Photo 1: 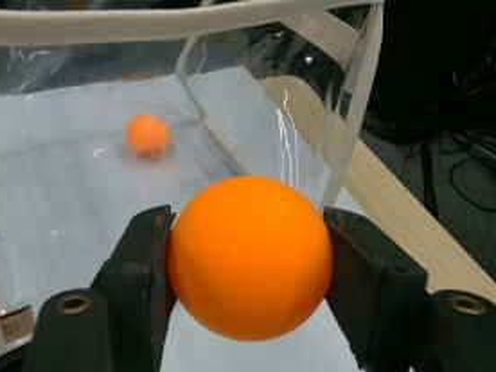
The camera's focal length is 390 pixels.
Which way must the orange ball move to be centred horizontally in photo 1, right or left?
Right

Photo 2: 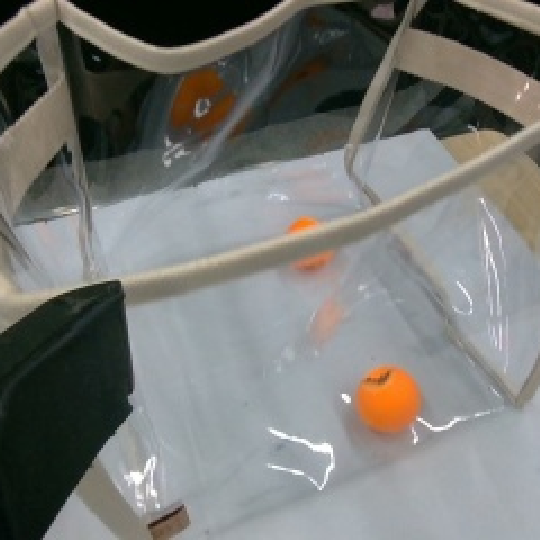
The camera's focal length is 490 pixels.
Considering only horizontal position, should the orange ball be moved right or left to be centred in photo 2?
Left

